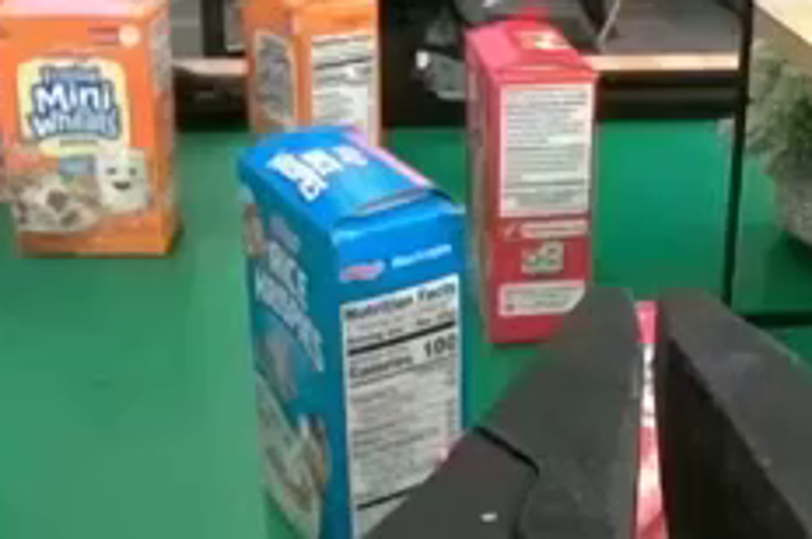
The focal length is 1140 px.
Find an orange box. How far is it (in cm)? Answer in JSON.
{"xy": [78, 43], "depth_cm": 53.1}
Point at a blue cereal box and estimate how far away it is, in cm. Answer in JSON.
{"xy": [348, 218], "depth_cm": 28.9}
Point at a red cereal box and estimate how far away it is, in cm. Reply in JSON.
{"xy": [530, 71], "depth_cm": 44.8}
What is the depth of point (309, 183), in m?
0.31
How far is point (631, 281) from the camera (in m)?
0.54
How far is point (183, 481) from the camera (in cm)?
38.8
